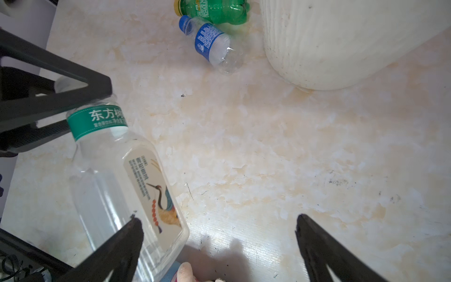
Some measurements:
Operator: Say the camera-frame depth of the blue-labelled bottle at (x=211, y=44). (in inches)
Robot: About 11.2 inches.
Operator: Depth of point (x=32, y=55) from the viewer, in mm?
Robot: Estimated at 104 millimeters.
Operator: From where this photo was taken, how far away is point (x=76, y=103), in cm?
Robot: Point (x=76, y=103) sits about 11.5 centimeters away.
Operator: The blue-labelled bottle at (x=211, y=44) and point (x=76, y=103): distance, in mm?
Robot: Straight line: 233 millimeters.
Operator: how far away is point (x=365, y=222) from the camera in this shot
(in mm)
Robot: Roughly 239 millimeters.
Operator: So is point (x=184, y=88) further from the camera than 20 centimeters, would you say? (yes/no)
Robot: yes
